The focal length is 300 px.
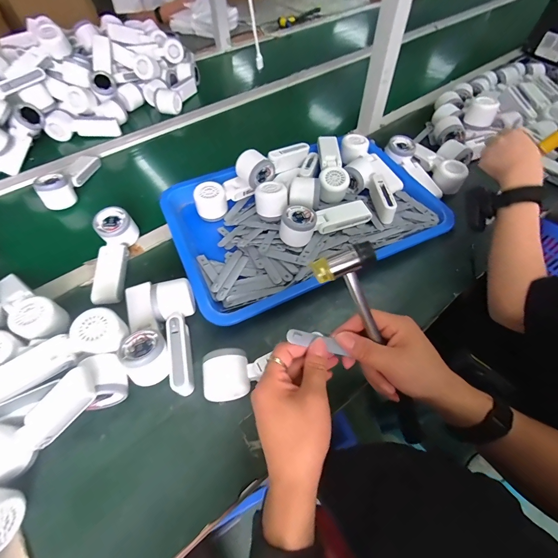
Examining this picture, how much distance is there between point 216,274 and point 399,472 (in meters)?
0.38

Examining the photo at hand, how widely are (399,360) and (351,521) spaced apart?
0.21 meters

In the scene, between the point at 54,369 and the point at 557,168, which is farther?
the point at 557,168

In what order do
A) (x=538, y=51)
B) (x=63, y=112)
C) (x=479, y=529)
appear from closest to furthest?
(x=479, y=529) < (x=63, y=112) < (x=538, y=51)

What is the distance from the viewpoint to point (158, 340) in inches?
15.61

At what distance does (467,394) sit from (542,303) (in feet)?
0.73

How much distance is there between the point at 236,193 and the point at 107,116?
1.648 ft

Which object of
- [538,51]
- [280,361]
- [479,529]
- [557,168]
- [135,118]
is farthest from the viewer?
[538,51]

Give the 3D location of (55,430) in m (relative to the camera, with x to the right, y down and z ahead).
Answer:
(-0.258, 0.175, 0.347)

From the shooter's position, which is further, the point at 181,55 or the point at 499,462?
the point at 181,55

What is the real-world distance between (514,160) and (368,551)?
0.59 metres

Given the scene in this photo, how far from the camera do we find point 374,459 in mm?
375

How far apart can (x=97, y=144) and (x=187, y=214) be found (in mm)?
450

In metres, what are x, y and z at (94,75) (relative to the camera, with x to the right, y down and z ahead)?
(-0.477, -0.527, 0.778)

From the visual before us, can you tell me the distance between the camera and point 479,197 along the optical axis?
1.596ft

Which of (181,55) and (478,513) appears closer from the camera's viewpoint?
(478,513)

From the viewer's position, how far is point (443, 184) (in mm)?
609

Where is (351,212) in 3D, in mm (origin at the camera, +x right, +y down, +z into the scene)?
(132, -121, 545)

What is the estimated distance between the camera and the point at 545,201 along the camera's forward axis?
2.282 ft

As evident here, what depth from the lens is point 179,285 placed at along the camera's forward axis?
17.70 inches

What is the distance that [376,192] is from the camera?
562 mm

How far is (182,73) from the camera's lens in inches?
36.30

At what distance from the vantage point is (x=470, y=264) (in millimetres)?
507
